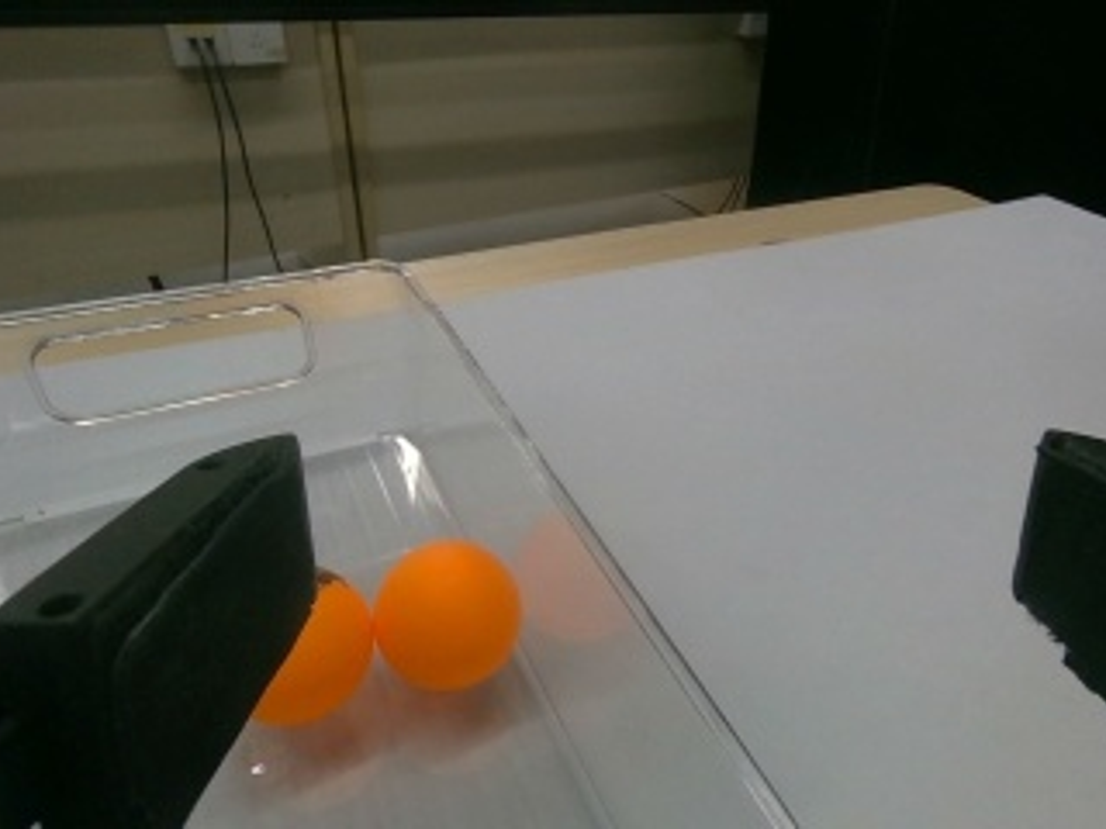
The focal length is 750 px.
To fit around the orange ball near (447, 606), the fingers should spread 4 cm.
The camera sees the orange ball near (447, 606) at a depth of 19 cm.
